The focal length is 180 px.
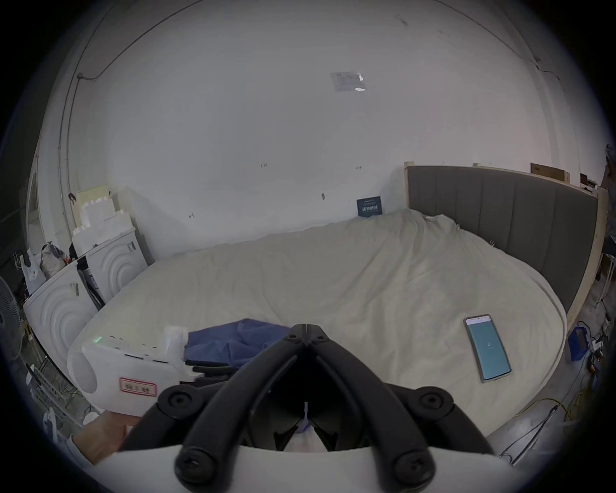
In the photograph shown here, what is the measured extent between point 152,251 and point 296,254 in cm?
148.2

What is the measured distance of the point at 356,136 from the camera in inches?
40.89

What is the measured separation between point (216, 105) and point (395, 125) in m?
1.257

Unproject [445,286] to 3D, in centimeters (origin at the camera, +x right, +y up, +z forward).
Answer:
(37.6, -10.7, 40.0)

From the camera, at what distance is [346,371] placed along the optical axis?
0.061 metres

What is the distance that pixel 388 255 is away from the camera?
612mm

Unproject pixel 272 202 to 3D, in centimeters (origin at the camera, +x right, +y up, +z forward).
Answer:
(-24.0, 30.1, 118.2)

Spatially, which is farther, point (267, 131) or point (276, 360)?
point (267, 131)

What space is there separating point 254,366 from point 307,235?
96.3 cm

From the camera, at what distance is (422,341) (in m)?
0.294

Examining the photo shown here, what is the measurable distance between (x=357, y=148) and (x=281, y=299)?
41.74 inches

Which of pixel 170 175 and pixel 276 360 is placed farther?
pixel 170 175

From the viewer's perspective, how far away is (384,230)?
838 millimetres

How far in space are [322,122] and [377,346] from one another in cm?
121.9

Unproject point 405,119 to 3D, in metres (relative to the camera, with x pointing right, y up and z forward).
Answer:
(0.696, 0.909, 0.977)

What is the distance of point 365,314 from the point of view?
40.0 centimetres

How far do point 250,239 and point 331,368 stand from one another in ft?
4.184

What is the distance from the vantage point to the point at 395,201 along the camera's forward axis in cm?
119.3

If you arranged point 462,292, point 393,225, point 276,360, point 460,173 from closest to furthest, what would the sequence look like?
point 276,360 < point 462,292 < point 460,173 < point 393,225

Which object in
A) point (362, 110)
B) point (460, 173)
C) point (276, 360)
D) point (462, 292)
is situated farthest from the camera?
point (362, 110)

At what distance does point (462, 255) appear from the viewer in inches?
18.57

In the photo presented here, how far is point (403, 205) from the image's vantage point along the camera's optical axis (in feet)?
3.943

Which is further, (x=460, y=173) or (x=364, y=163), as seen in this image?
(x=364, y=163)
